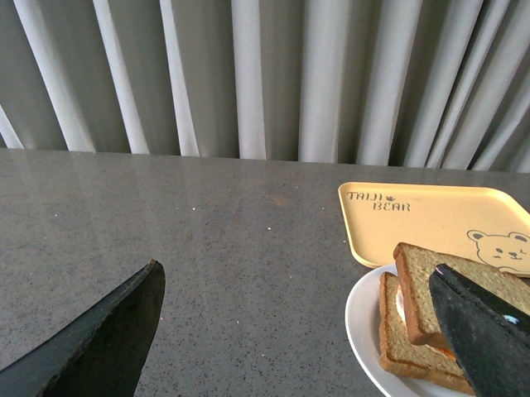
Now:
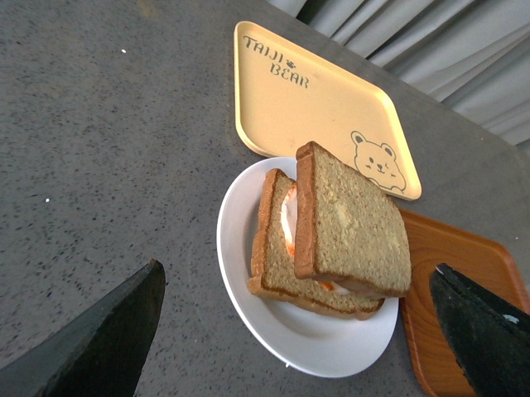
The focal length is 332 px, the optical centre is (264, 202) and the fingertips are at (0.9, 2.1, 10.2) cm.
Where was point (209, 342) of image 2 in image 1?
out of view
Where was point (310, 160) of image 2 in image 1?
[401, 255]
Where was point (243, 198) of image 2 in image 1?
[363, 299]
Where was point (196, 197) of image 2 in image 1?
[331, 308]
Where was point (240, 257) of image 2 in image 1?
[370, 343]
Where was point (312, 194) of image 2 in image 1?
[407, 278]
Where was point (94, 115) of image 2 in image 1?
[257, 269]
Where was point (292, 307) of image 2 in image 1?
[432, 386]
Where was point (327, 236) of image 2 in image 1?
[429, 306]
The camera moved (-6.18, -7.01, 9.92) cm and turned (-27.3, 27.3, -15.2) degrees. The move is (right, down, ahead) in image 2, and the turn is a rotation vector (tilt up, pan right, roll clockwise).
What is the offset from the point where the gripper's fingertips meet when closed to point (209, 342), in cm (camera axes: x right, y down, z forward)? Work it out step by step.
Same point in image 1: out of view, so can't triangulate
Estimated depth ≈ 23.7 cm
Right of the camera = (x - centre x) × depth / focal length = (209 - 264) × 23.7 / 332 = -3.9 cm
Down from the camera = (y - centre y) × depth / focal length = (342 - 202) × 23.7 / 332 = 10.0 cm
Offset = (right, down, depth) - fingertips = (-3.9, 10.0, 23.7) - (0.9, 2.1, 10.2) = (-4.8, 7.9, 13.5) cm
Would the fingertips close on that exact spot? no
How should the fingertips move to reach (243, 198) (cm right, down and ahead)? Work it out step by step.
Same point in image 1: (363, 299)
Lens distortion: small
Without the rotation = (363, 299) rotated by (27.3, -27.3, 15.2) degrees = (193, 136)
Parallax in y = 136 - 198 = -62 px
Pixels from centre = 136 - 202 = -66 px
Depth = (focal length × move down - pixels from centre × move ahead) / parallax = (332 × (-7.01) - (-66) × 9.92) / (-62) = (-2327.32 - (-654.72)) / (-62) = -1672.6 / (-62) = 27.0 cm
Right of the camera = (x - centre x) × depth / focal length = (243 - 264) × 27.0 / 332 = -1.7 cm
Down from the camera = (y - centre y) × depth / focal length = (198 - 202) × 27.0 / 332 = -0.3 cm
Offset = (right, down, depth) - fingertips = (-1.7, -0.3, 27.0) - (0.9, 2.1, 10.2) = (-2.6, -2.4, 16.8) cm
Would the fingertips close on that exact spot? no
